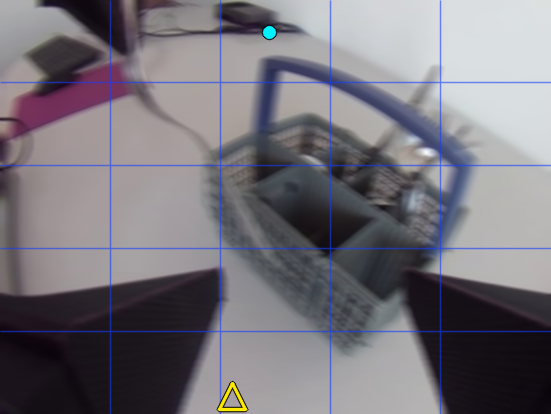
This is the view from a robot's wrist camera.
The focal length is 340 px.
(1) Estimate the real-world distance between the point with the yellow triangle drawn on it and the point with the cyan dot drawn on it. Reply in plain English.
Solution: I get 107.0 cm.
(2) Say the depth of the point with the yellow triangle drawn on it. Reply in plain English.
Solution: It's 27.5 cm away.
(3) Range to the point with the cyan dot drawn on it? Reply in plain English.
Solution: Approximately 103.3 cm.
